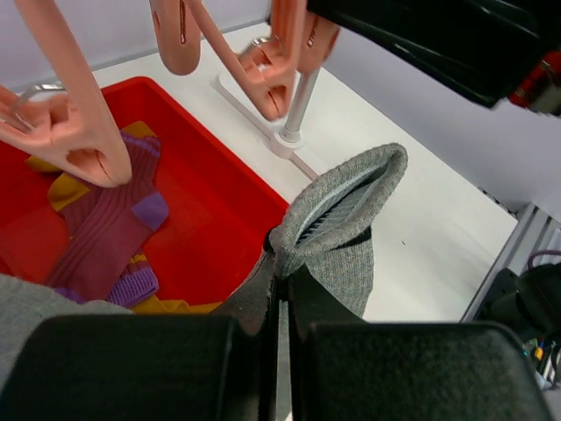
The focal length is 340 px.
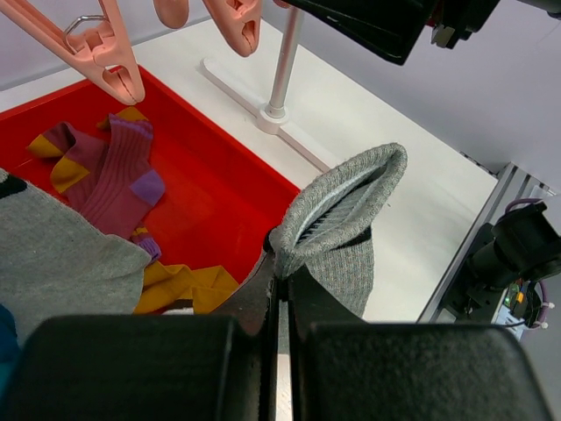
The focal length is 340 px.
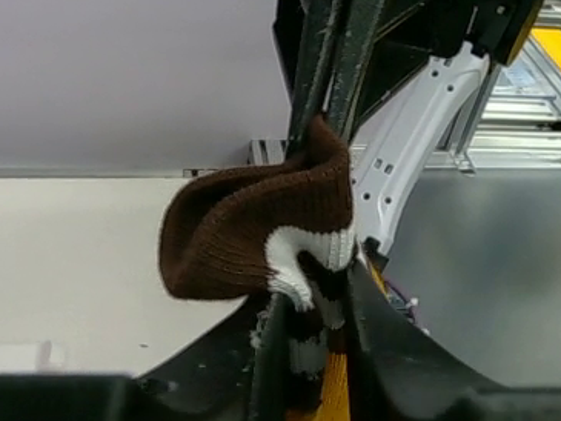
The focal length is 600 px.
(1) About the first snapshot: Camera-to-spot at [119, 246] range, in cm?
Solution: The camera is separated from the spot at [119, 246] by 40.5 cm.
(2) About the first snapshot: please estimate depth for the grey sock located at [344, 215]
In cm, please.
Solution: The grey sock located at [344, 215] appears at a camera distance of 12.7 cm.
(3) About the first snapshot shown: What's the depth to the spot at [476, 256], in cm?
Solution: The spot at [476, 256] is at a depth of 57.0 cm.
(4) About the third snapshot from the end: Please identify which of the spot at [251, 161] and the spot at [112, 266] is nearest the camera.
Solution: Of the spot at [112, 266] and the spot at [251, 161], the one nearer the lens is the spot at [112, 266].
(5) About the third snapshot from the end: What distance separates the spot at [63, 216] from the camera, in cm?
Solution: The distance between the lens and the spot at [63, 216] is 42.5 cm.
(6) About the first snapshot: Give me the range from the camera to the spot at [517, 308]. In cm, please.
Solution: Relative to the camera, the spot at [517, 308] sits at a depth of 44.8 cm.
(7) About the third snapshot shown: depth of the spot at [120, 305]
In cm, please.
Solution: The spot at [120, 305] lies at roughly 61.9 cm from the camera.
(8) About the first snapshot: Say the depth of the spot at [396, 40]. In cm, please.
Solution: In camera coordinates, the spot at [396, 40] has a depth of 12.5 cm.
